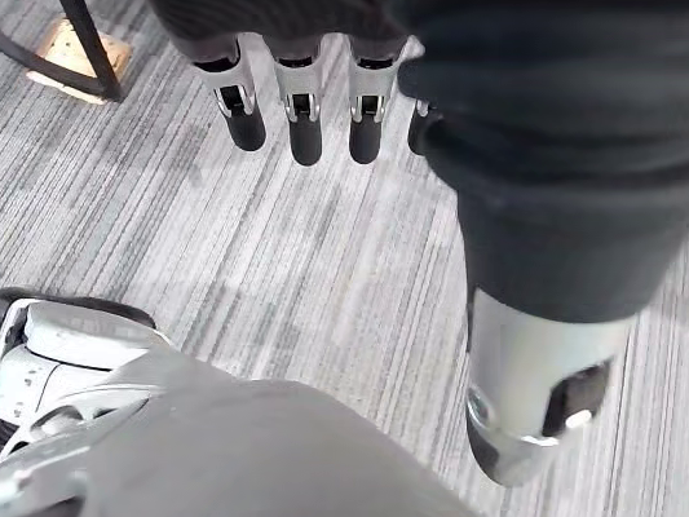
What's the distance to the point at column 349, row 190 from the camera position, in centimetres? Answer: About 63.8 cm from the camera.
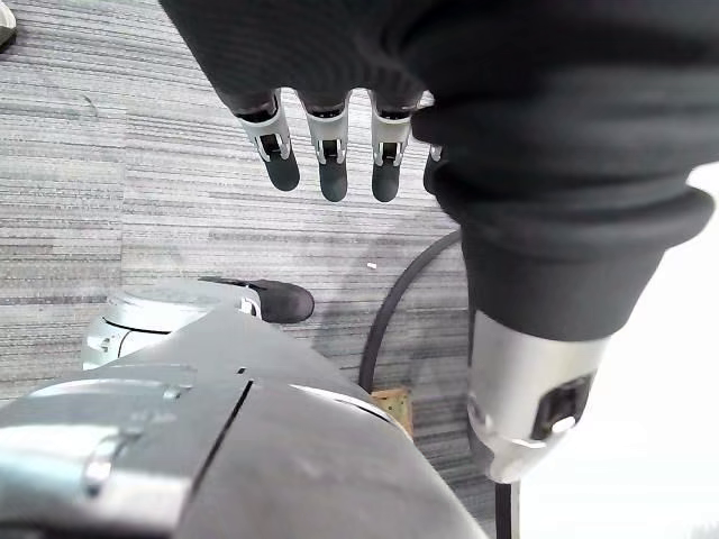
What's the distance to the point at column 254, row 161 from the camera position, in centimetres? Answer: About 57.9 cm from the camera.
